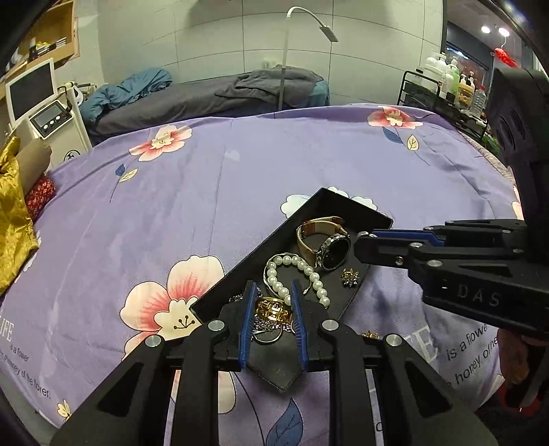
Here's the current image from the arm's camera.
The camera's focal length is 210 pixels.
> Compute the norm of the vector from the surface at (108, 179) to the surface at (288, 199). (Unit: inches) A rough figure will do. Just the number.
15
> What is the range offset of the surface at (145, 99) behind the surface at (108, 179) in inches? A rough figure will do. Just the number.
25
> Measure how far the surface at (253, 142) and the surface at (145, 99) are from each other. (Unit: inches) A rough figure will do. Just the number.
47
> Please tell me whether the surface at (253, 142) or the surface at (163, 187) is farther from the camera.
surface at (253, 142)
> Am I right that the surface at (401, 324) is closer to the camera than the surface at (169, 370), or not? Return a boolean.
false
